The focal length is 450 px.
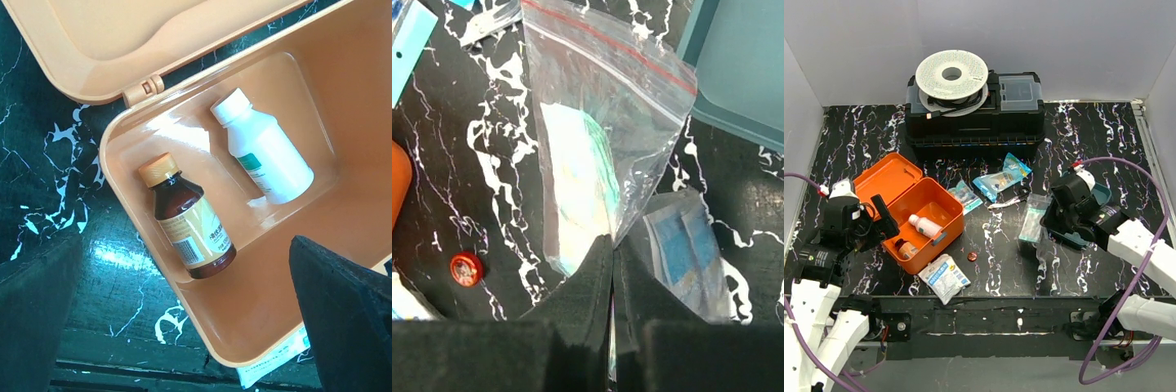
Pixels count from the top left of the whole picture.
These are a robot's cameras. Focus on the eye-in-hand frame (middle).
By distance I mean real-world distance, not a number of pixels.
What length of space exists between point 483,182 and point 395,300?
130 mm

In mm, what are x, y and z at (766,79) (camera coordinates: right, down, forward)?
(90, -58, 215)

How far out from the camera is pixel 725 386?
0.031 metres

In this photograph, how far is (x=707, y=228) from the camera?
0.796ft

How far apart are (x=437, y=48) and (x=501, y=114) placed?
0.209 feet

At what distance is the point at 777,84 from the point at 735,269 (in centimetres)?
10.6

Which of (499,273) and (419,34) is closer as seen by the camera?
(419,34)

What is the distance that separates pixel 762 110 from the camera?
0.722ft

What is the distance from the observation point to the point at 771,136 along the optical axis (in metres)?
0.202

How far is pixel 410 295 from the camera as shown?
35.9 centimetres

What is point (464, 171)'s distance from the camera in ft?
1.055

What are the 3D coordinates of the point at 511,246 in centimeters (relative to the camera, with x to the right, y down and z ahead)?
(-5.4, 3.6, 32.1)

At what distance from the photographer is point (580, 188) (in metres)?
0.143

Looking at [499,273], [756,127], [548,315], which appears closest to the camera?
[548,315]

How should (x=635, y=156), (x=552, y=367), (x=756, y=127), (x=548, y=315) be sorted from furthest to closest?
(x=756, y=127), (x=635, y=156), (x=548, y=315), (x=552, y=367)

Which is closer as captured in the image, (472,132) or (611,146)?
(611,146)

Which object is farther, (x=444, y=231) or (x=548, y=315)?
(x=444, y=231)

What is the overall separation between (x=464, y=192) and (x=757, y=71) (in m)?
0.215

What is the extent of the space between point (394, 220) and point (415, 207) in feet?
0.077

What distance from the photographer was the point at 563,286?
3.94 inches

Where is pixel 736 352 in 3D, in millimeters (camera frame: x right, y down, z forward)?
(11, 12, 32)

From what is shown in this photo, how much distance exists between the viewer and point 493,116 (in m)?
0.297

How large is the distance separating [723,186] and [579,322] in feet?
0.598
